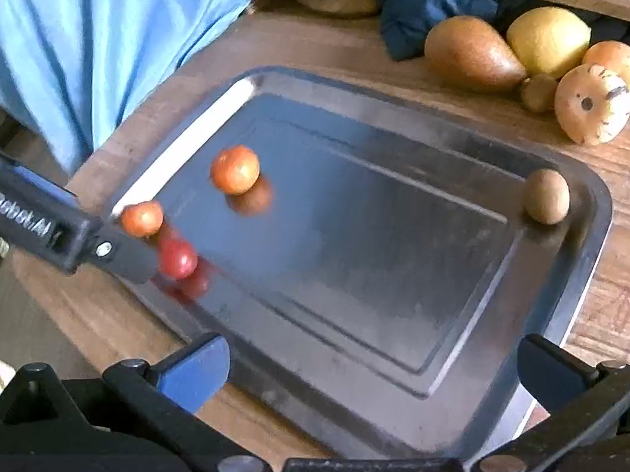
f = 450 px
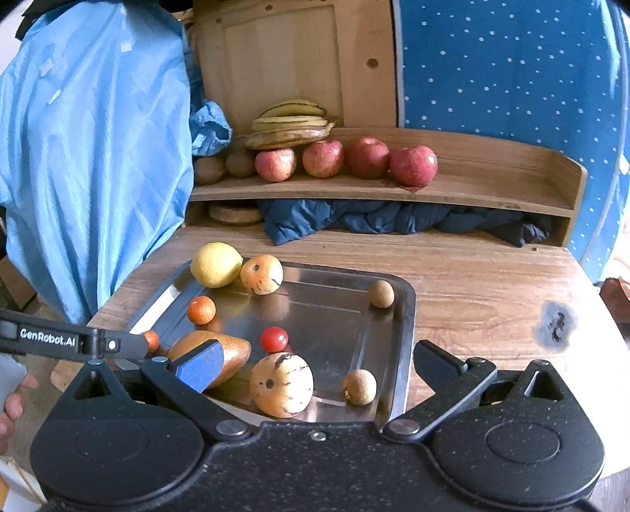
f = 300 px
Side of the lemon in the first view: right.
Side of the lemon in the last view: left.
